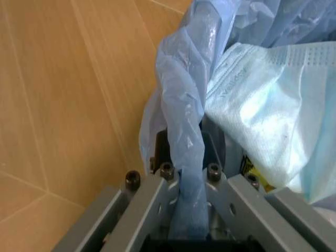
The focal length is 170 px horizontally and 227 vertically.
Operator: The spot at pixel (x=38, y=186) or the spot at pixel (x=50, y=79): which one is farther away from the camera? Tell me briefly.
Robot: I think the spot at pixel (x=50, y=79).
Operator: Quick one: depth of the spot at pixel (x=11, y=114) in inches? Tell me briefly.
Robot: Looks like 12.3 in.
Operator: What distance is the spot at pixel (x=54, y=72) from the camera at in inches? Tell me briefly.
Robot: 13.7 in or so.
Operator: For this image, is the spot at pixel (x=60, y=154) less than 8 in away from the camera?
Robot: No
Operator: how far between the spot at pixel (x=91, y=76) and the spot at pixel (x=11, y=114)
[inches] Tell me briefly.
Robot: About 5.9 in, straight-line.
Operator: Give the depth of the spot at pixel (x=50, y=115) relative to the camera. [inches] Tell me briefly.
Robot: The camera is 12.8 in from the spot at pixel (x=50, y=115).
